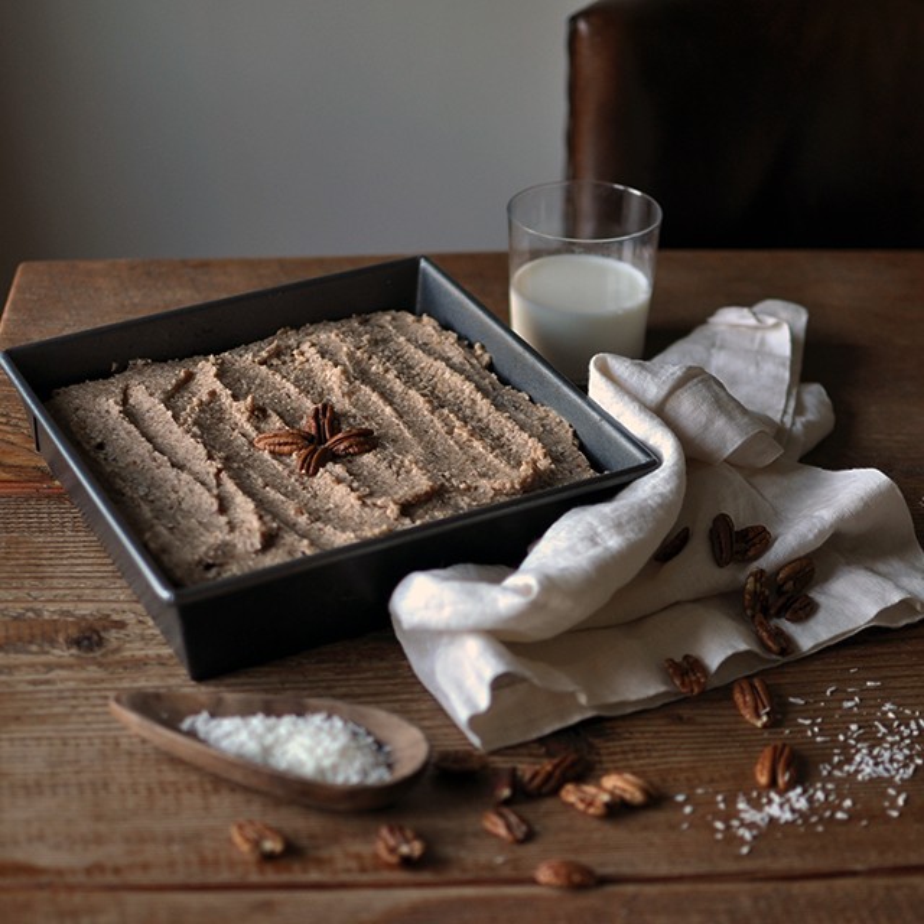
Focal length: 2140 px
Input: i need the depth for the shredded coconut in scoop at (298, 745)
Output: Approximately 95.1 cm.
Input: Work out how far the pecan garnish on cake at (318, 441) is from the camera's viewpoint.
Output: Estimated at 110.4 cm.
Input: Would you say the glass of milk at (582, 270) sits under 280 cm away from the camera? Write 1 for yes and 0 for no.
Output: 1
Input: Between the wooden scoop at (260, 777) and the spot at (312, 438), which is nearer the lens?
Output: The wooden scoop at (260, 777) is closer.
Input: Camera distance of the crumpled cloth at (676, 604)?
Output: Looks like 105.9 cm.
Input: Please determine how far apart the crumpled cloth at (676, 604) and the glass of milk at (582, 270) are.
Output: approx 29.2 cm
